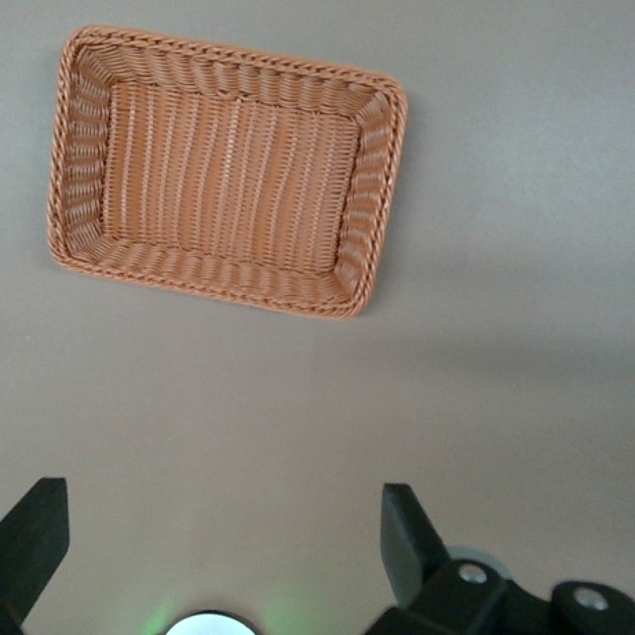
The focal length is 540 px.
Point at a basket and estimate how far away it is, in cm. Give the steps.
Position in the image: (222, 172)
Opposite edges: (54, 143), (388, 201)
Size in pixels = √((388 - 54)² + (201 - 143)²) = 339 px
Actual size ≈ 34.3 cm
Distance = focal length × actual size / size in pixels = 540 × 34.3 / 339 = 54.6 cm
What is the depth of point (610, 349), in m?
0.61
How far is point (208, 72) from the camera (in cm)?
54.2
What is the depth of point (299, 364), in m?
0.64
